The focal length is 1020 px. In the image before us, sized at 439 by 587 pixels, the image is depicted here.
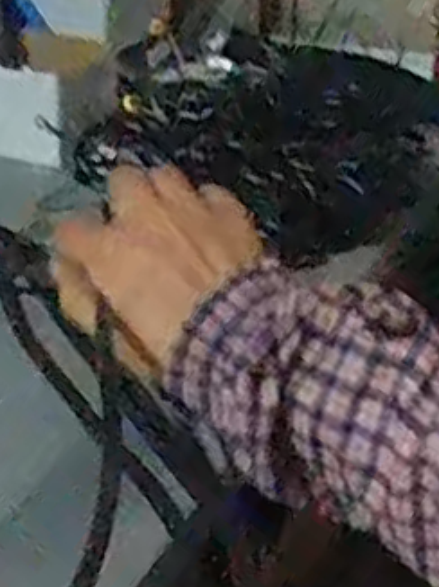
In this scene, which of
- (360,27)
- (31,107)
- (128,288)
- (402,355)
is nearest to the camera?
(402,355)

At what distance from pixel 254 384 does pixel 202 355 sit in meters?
0.033

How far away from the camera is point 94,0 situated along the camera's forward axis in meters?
1.025

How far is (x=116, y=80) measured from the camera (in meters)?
1.040

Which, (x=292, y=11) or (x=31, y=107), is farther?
(x=292, y=11)

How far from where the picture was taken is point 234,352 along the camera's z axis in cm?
44.1

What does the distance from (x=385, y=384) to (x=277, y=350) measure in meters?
0.047

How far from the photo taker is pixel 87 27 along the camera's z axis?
1.033 m

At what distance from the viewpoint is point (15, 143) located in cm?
97.7

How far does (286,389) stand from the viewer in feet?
1.397

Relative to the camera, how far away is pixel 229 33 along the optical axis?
3.881 ft

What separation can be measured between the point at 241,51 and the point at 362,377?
82.8 cm

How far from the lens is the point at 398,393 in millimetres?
411

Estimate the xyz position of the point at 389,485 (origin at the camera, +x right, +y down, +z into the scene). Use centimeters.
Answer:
(6.9, 7.8, 41.5)

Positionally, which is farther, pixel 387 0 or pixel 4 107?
pixel 387 0

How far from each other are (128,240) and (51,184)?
1.715ft

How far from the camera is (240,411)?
43.2 cm

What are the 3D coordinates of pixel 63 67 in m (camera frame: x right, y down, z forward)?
(-0.157, -0.225, 1.046)

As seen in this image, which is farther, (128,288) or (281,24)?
(281,24)

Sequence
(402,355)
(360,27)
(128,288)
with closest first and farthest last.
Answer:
1. (402,355)
2. (128,288)
3. (360,27)

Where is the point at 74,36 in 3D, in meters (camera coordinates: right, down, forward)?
(-0.145, -0.253, 1.039)

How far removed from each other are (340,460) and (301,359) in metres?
0.045

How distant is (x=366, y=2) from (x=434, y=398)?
787 mm
